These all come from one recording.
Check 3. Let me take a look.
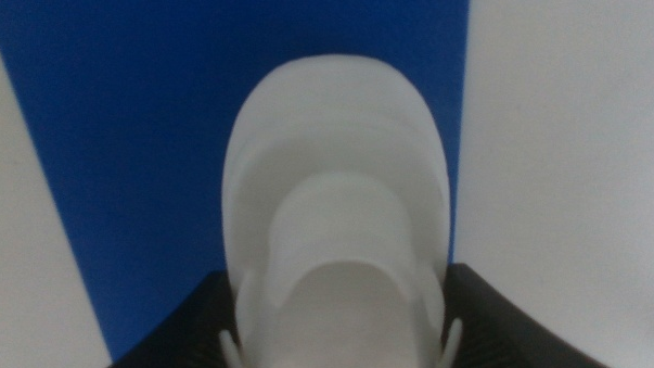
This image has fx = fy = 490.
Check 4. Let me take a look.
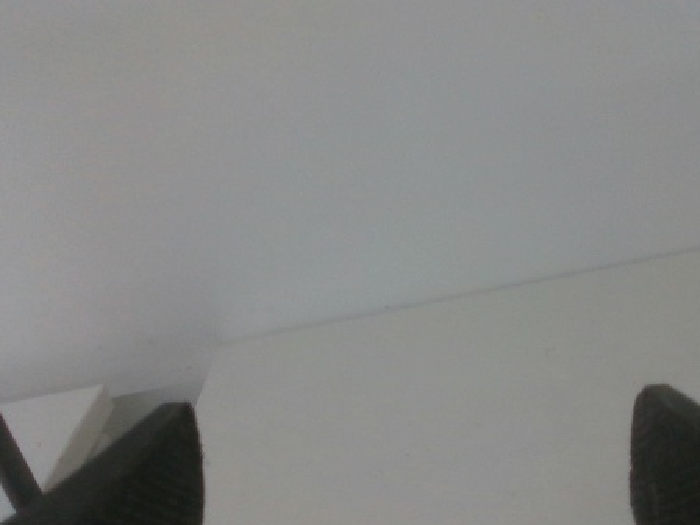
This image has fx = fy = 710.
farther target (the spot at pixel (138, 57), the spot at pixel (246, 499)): The spot at pixel (138, 57).
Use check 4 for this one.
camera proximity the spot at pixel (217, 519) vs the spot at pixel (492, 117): The spot at pixel (217, 519).
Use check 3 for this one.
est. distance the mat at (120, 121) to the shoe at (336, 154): 2.3 in.
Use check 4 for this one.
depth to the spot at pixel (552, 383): 20.1 in.
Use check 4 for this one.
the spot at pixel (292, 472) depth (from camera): 19.4 in.
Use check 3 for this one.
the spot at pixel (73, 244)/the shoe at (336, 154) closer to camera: The shoe at (336, 154).
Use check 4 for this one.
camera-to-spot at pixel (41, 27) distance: 23.4 in.
